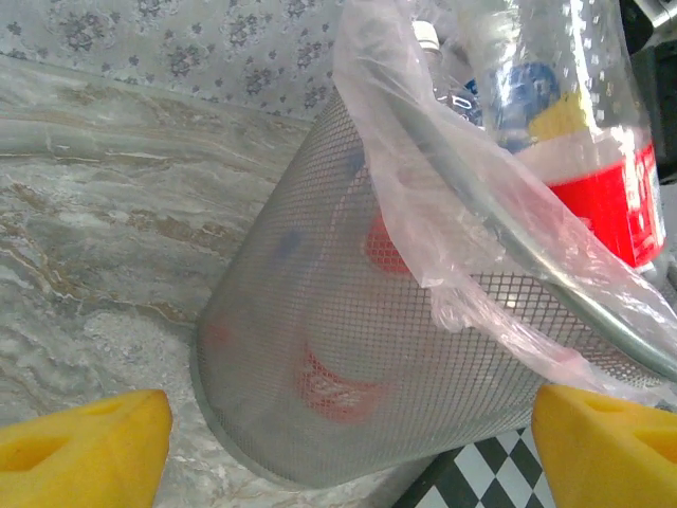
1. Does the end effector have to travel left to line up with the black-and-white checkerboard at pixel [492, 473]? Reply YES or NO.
NO
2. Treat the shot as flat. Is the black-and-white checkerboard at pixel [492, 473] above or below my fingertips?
The black-and-white checkerboard at pixel [492, 473] appears below the fingertips in the shot.
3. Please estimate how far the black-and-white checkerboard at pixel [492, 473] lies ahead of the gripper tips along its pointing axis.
About 20.6cm along the axis.
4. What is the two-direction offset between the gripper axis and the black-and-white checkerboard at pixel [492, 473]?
It's 14.3cm right and 29.7cm down.
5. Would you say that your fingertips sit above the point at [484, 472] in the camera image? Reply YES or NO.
YES.
